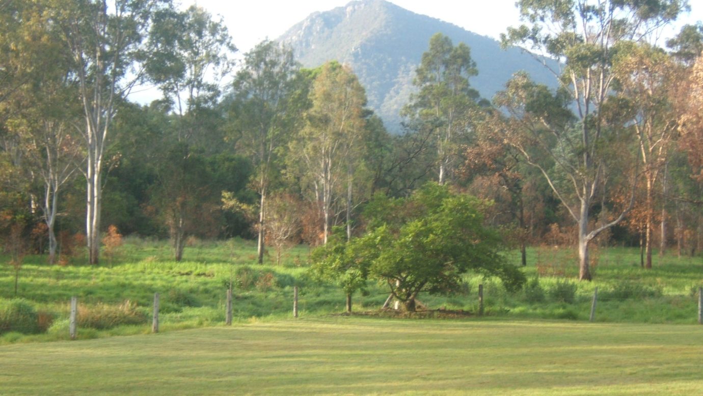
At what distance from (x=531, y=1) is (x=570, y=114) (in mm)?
6490

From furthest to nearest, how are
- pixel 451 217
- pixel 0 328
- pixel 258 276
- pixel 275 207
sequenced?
pixel 275 207 > pixel 258 276 > pixel 451 217 > pixel 0 328

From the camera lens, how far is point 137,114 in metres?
44.2

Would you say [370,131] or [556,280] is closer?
[556,280]

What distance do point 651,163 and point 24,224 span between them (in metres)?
34.4

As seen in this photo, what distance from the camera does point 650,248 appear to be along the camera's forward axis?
4203 centimetres

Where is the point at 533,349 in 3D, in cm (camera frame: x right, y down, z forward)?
(378, 316, 1458)

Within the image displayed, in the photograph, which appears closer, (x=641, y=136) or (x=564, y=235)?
(x=641, y=136)

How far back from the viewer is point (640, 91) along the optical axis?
35375 mm

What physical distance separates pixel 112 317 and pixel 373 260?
27.2 feet

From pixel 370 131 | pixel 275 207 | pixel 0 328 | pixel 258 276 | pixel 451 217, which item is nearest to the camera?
pixel 0 328

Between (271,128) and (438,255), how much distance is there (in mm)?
27013

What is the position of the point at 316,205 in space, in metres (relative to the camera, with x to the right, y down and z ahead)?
(-2.46, 0.52, 49.34)

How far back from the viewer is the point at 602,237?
1996 inches

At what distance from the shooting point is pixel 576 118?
4053cm

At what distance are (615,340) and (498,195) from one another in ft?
115

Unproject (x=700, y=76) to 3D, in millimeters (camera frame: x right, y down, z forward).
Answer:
(11313, -3942, 22719)

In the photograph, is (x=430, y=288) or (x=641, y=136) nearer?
(x=430, y=288)

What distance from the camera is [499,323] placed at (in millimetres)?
21219

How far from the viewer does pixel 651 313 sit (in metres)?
25.2

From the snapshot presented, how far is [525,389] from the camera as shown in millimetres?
9930

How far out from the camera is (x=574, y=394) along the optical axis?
940 centimetres

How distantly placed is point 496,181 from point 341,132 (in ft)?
34.0
